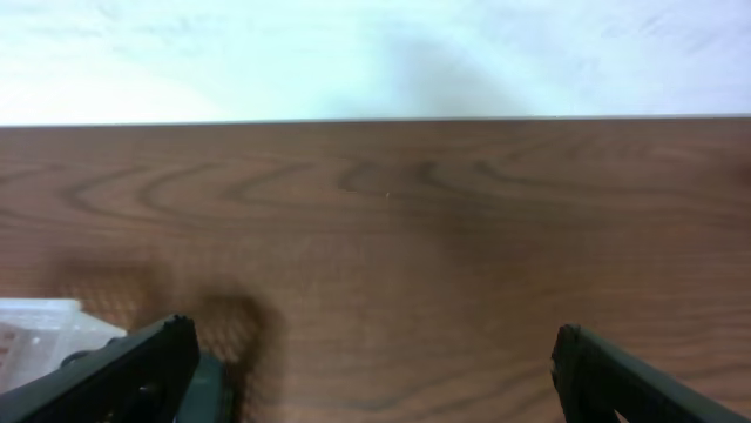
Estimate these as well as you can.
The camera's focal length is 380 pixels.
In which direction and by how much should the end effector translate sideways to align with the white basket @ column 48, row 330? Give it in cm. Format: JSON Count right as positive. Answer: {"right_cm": -29.1}
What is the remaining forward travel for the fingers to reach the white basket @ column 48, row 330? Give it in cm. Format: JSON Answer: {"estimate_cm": 18.8}
